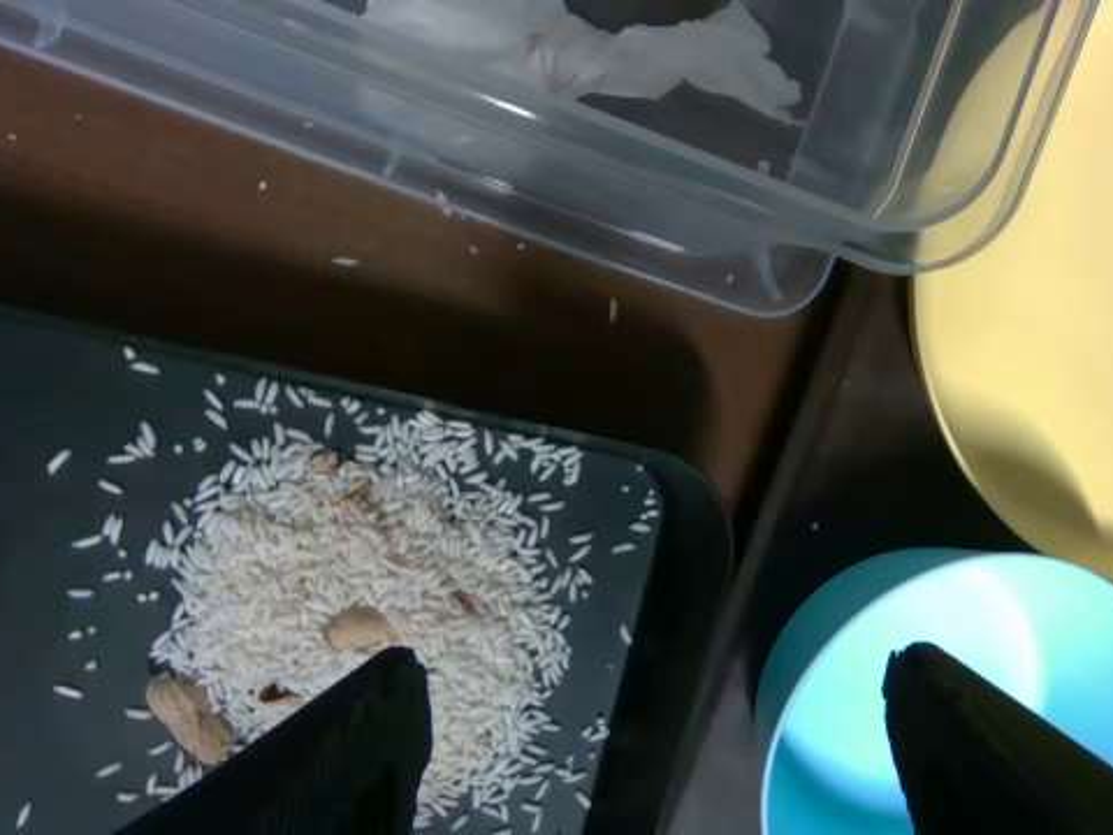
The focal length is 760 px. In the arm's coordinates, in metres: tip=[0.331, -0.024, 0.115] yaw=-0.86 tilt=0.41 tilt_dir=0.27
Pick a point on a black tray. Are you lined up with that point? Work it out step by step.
Black tray: pixel (22, 379)
Spot straight below the gripper: (573, 499)
Error right in the picture: about -0.138 m
Error up in the picture: about 0.034 m
Picture right, in the arm's axes = (cos(yaw), sin(yaw)) = (cos(-0.86), sin(-0.86)) = (0.652, -0.758)
Picture up, in the arm's axes = (-sin(yaw), cos(yaw)) = (0.758, 0.652)
Move = error right * picture right + error up * picture up = -0.138 * (0.652, -0.758) + 0.034 * (0.758, 0.652) = (-0.064, 0.127) m
New position = tip + move = (0.331, -0.024) + (-0.064, 0.127) = (0.267, 0.103) m
Distance to move = sqrt((-0.064)^2 + 0.127^2) = 0.142 m
Lined up (within 0.02 m)? 0.142 >= 0.02, so no
